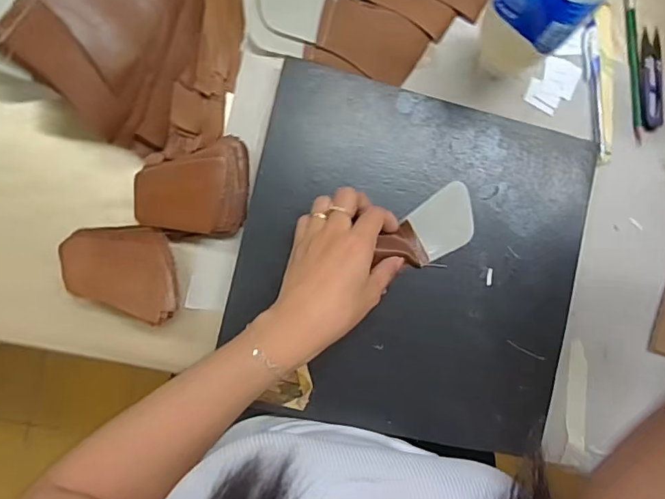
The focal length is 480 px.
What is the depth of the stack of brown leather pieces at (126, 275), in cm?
40.9
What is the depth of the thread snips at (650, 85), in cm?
48.0
